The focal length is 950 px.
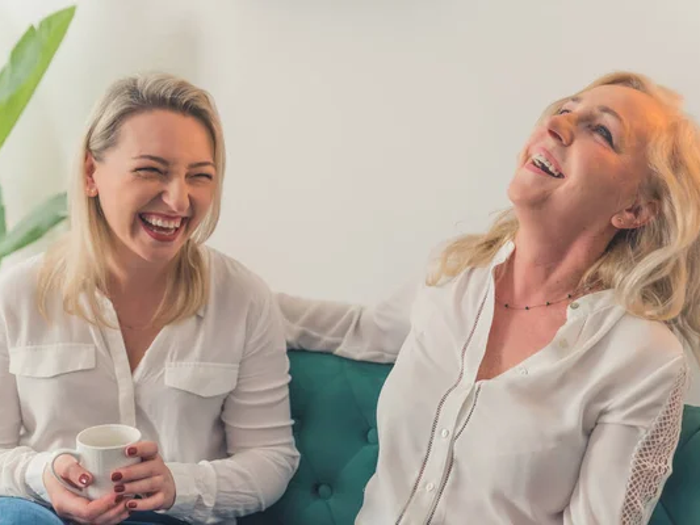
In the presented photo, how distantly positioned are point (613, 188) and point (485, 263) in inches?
11.1

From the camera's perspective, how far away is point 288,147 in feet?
7.14

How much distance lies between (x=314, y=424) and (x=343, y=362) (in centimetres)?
13

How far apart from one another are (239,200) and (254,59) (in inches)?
12.9

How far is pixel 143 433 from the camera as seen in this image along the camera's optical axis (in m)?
1.68

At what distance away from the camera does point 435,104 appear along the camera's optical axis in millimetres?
2012

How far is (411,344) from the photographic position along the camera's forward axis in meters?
1.69

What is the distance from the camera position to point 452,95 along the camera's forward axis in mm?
1993

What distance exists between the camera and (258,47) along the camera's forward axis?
217 centimetres

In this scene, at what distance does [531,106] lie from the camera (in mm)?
1922

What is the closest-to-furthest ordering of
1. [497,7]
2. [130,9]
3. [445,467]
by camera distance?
[445,467], [497,7], [130,9]

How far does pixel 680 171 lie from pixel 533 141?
0.24 metres

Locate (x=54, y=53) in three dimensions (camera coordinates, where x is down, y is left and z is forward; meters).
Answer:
(-0.49, 0.70, 2.24)

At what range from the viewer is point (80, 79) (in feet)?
7.98

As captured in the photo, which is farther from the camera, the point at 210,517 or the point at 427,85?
the point at 427,85

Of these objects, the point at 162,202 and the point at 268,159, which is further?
the point at 268,159

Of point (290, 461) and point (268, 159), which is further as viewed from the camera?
point (268, 159)

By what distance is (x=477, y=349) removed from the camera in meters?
1.62

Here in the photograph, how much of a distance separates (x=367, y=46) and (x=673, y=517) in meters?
1.13

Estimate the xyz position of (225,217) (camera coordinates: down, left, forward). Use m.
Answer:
(-0.11, 0.30, 2.27)

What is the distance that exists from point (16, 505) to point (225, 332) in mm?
465

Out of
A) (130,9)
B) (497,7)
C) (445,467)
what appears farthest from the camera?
(130,9)

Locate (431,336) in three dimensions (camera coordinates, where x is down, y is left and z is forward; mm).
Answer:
(131, -144, 1676)
